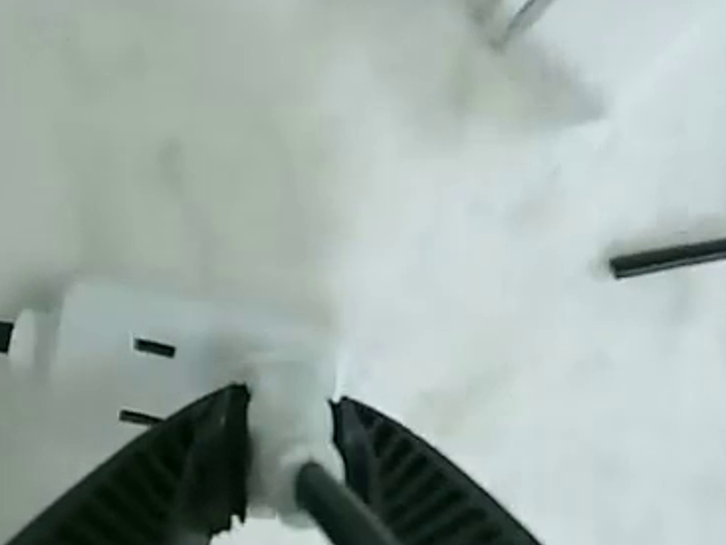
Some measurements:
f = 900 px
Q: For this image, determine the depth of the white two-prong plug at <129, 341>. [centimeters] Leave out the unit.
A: 15.3
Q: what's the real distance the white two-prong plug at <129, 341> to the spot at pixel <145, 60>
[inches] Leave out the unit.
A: 1.9
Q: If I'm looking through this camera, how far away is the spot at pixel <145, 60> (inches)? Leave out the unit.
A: 5.9
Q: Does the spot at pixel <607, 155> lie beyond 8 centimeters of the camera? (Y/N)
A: Y.
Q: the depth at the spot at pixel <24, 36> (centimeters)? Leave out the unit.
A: 15.0
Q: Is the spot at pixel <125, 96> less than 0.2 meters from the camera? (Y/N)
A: Y.
